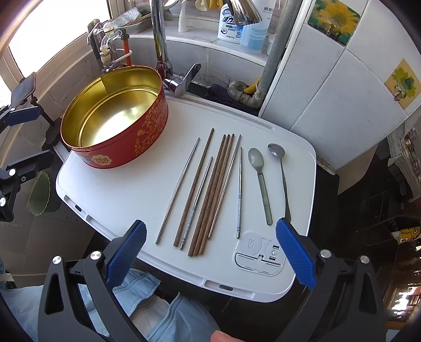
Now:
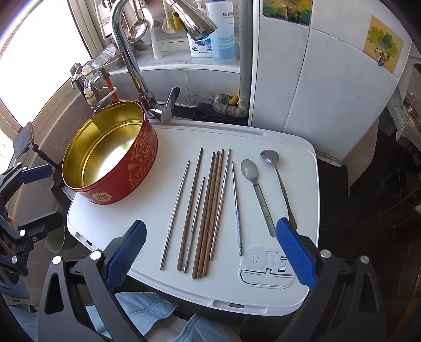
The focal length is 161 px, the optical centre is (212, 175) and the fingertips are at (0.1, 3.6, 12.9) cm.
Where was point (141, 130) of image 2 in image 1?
[158, 98]
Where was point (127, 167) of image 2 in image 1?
[136, 133]
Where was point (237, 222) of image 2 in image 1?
[239, 206]
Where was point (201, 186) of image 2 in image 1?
[208, 165]
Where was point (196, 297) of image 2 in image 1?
[189, 276]
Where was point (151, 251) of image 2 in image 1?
[149, 224]
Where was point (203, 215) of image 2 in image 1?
[206, 194]
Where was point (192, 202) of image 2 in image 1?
[197, 179]
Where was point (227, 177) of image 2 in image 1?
[234, 161]
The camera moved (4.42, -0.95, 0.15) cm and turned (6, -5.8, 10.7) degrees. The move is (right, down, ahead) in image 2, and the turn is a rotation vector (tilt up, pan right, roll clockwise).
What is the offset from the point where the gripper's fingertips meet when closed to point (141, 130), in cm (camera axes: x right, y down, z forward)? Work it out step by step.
In image 1: (158, 98)
Lens distortion: large, but it mostly cancels out here
Corrected for the turn = (158, 98) rotated by (-6, 5.8, -10.7) degrees = (166, 129)
Shift in x = 166 - 141 = 25 px
Pixels from centre = 166 - 212 = -46 px
Depth = (focal length * move right - pixels from centre * move ahead) / shift = (161 * 4.42 - (-46) * 0.15) / 25 = (711.62 - (-6.9)) / 25 = 718.52 / 25 = 28.7 cm
Right of the camera: about -14.0 cm
Down from the camera: about -8.7 cm
From the fingertips = (right, down, depth) - fingertips = (-14.0, -8.7, 28.7) - (0.1, 3.6, 12.9) = (-14.1, -12.3, 15.8) cm
Would the fingertips close on that exact spot? no
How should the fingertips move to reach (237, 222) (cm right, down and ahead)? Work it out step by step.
In image 1: (239, 206)
Lens distortion: small
Corrected for the turn = (239, 206) rotated by (-6, 5.8, -10.7) degrees = (264, 217)
Shift in x = 264 - 237 = 27 px
Pixels from centre = 264 - 212 = 52 px
Depth = (focal length * move right - pixels from centre * move ahead) / shift = (161 * 4.42 - 52 * 0.15) / 27 = (711.62 - 7.8) / 27 = 703.82 / 27 = 26.1 cm
Right of the camera: about 4.3 cm
Down from the camera: about 8.0 cm
From the fingertips = (right, down, depth) - fingertips = (4.3, 8.0, 26.1) - (0.1, 3.6, 12.9) = (4.2, 4.4, 13.2) cm
Would the fingertips close on that exact spot? no
